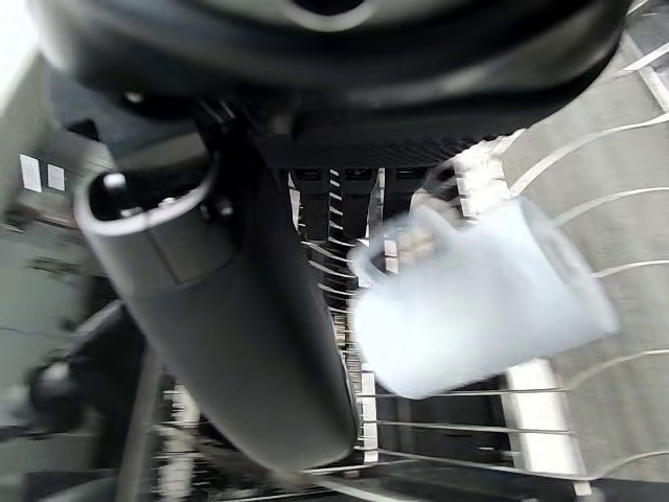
1. Depth reading at the spot at (363, 154)?
0.075 m
2. The pale blue cup located at (503, 303) is how far from the camera?
0.151 m
3. camera to the spot at (295, 412) distance pls
0.079 m
4. Range to the spot at (330, 161)?
0.078 m
5. depth check: the spot at (320, 431) vs the spot at (289, 127), which is farther
the spot at (320, 431)
6. What is the depth value of the spot at (497, 256)?
0.155 m
7. Checking: how far is the spot at (435, 382) from my camera right now?
0.174 m
8. I need the actual distance from the spot at (295, 412) to the spot at (289, 127), not the on-screen one.
0.066 m
